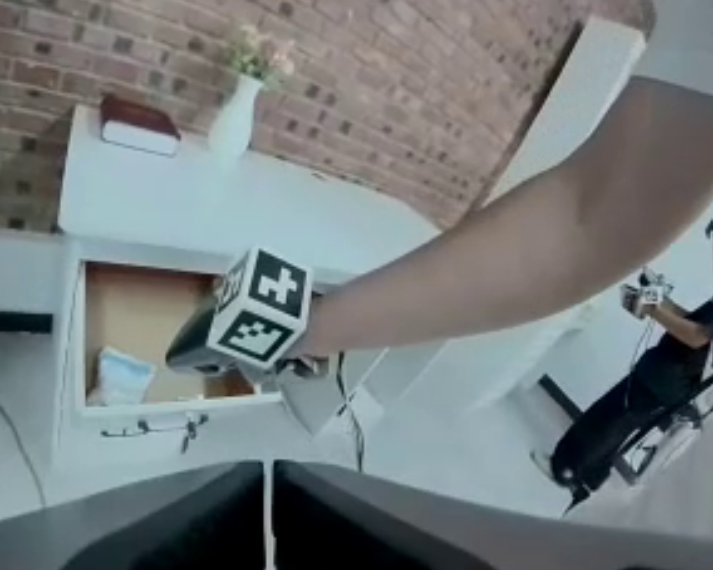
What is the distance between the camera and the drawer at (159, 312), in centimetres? approx. 71.4 cm
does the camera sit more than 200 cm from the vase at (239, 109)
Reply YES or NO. NO
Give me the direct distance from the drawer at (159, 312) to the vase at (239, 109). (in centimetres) approx. 61.0 cm
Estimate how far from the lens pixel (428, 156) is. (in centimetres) approx. 179.7 cm
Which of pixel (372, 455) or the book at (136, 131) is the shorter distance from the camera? the book at (136, 131)
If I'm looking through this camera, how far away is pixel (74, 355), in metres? approx. 0.477 m
